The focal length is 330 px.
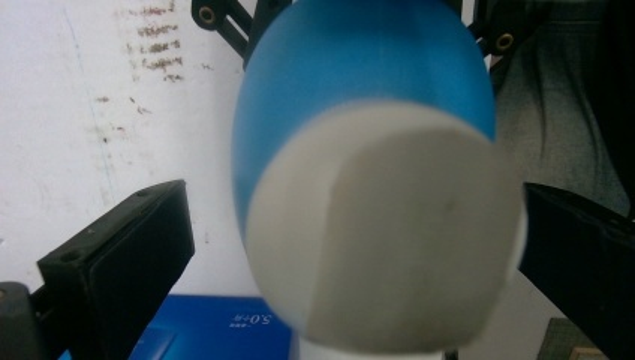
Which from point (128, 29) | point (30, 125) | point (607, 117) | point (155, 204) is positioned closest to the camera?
point (155, 204)

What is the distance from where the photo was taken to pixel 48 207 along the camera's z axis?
28.0 centimetres

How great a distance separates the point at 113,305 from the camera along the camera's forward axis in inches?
2.48

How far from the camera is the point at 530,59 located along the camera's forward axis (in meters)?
0.368

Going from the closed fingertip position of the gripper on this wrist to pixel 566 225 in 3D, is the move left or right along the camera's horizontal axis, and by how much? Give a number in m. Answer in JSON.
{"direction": "right", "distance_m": 0.047}

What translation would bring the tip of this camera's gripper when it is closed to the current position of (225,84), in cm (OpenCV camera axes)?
(-7.9, -7.9, 12.9)

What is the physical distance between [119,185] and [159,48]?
118mm

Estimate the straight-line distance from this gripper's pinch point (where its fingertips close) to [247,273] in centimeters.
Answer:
21.0

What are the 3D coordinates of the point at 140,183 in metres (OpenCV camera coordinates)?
(-0.149, 0.003, 0.270)

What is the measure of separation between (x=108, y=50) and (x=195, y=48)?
6.5cm

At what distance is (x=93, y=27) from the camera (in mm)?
232

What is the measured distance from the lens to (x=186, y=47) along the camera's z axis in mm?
235

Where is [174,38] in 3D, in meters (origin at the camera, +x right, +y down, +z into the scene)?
(-0.103, -0.102, 0.233)

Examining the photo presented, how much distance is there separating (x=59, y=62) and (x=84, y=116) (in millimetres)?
41

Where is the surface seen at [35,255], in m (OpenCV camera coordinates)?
(-0.260, 0.069, 0.296)

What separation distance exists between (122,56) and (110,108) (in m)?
0.042

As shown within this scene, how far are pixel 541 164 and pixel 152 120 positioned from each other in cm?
37.7

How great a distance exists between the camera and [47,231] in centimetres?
28.8

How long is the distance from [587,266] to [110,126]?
29.6cm

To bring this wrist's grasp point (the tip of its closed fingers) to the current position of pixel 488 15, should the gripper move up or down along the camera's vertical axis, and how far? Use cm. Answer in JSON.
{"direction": "up", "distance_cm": 5.2}

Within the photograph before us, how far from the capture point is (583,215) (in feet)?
0.231

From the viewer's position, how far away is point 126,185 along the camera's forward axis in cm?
27.1

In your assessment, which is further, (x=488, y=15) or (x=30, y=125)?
(x=30, y=125)

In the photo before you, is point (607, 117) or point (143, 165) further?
point (607, 117)

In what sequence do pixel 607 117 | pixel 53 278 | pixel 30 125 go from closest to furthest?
pixel 53 278 → pixel 30 125 → pixel 607 117

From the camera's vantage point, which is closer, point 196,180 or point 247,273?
point 196,180

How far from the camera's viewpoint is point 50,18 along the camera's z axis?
23.1cm
